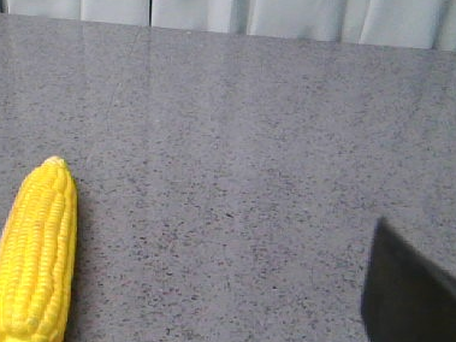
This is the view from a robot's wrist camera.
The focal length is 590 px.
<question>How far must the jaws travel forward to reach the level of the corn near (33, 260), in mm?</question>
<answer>196 millimeters</answer>
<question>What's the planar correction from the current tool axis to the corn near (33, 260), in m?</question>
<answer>Left 0.077 meters; down 0.122 meters</answer>
